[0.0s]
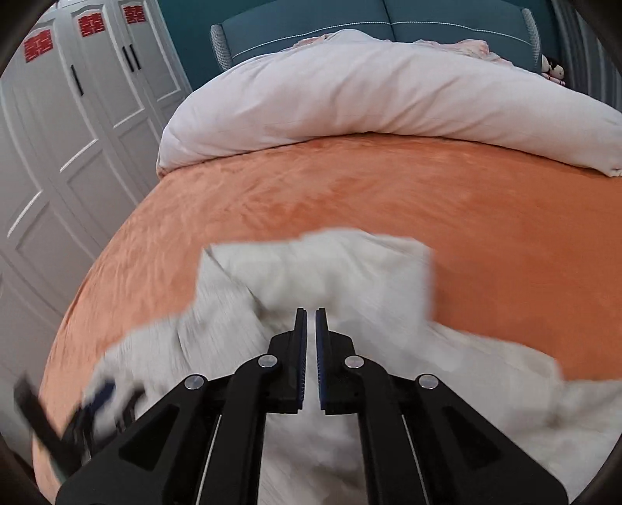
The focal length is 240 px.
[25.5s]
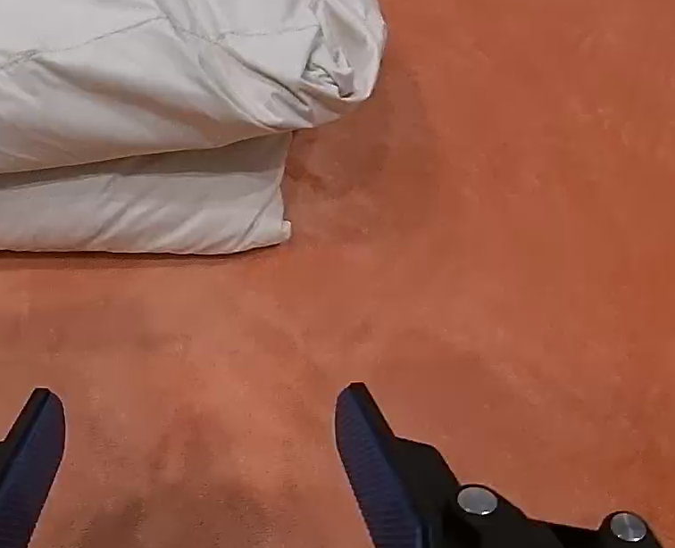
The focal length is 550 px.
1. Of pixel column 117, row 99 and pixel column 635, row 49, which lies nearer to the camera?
pixel column 117, row 99
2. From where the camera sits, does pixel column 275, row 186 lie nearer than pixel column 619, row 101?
yep
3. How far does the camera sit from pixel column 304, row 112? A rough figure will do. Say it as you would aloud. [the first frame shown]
forty-three centimetres
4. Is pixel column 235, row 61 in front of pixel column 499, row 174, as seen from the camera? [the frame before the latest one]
nope
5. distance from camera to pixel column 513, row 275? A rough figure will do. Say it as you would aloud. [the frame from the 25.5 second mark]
twenty-nine centimetres
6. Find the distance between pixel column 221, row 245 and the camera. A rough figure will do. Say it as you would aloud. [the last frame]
twenty-six centimetres
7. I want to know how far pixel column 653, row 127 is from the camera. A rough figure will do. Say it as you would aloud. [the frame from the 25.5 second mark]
forty-two centimetres
